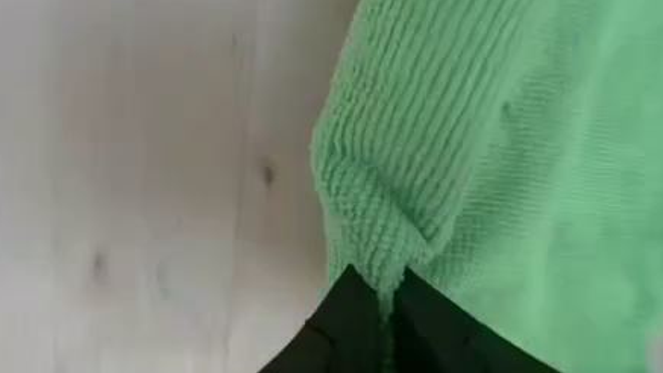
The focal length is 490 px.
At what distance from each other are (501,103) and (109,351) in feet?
0.420

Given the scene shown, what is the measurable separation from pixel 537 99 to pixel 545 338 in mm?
87

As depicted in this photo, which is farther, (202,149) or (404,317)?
(202,149)

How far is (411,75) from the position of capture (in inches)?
4.28

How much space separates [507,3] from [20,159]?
0.122 m

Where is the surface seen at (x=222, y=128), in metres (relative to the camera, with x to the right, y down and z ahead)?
(-0.029, -0.016, 0.133)

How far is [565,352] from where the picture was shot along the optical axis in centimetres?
17.8

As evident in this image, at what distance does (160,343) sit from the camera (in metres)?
0.143

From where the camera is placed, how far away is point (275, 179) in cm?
14.1

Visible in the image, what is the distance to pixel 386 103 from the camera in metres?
0.109

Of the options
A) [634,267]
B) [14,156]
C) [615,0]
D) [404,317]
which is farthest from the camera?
[634,267]

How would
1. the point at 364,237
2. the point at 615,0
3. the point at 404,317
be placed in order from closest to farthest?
1. the point at 404,317
2. the point at 364,237
3. the point at 615,0

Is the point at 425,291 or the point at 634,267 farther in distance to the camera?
the point at 634,267

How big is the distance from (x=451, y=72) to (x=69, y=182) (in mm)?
98

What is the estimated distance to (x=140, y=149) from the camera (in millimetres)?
128

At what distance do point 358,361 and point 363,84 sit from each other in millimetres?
65

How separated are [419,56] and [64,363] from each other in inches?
4.97

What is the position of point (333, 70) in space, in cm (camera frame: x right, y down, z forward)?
(0.0, -3.2, 13.7)

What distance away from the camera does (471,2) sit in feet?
0.357

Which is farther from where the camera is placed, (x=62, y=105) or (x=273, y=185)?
(x=273, y=185)

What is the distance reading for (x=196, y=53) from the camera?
126 mm

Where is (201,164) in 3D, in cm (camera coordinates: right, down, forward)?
(-3.5, -0.6, 13.4)

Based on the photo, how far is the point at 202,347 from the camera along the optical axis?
0.484ft
